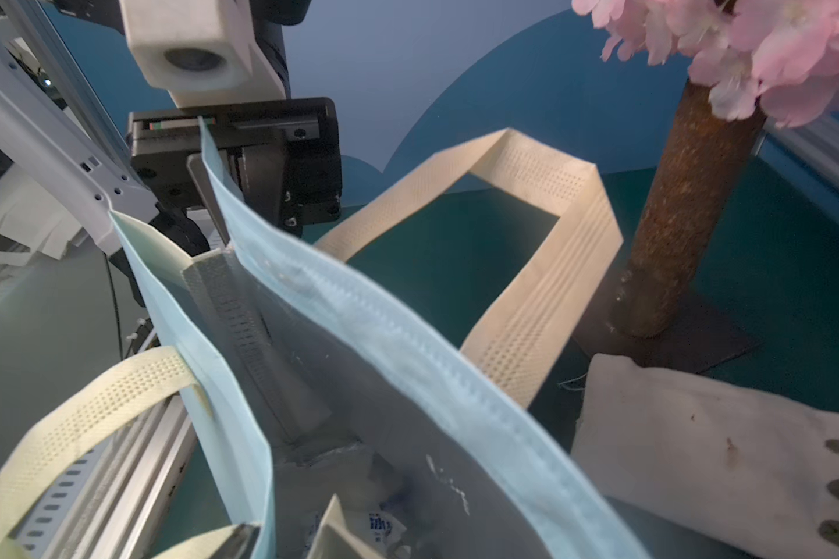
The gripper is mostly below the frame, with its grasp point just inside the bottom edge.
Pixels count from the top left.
<question>What's the approach distance from the fingertips to the bag located at (825,491)? Measure in mm. Digits only.</question>
<answer>143</answer>
<question>Along the gripper's pointing direction, would the brown trunk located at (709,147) lie beyond a 100 millimetres advance?</question>
<answer>yep</answer>
<question>Move the end effector until it points at the brown trunk — how far in each direction, sideways and vertical? Measure in mm.</question>
<answer>210 to the right, 70 up</answer>
